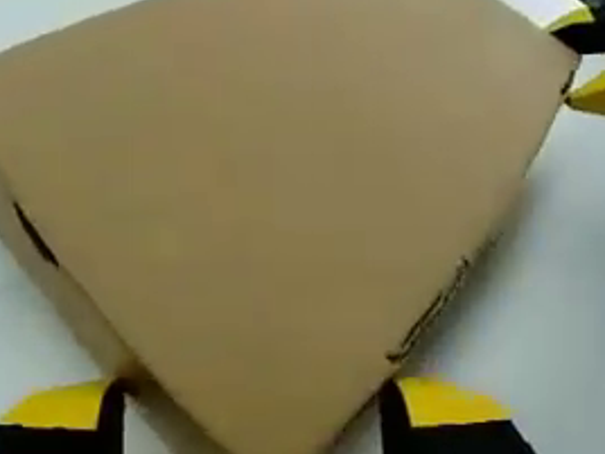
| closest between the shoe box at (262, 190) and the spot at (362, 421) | The shoe box at (262, 190). |
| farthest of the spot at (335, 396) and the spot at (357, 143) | The spot at (357, 143). |
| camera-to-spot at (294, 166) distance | 12.7 cm. |
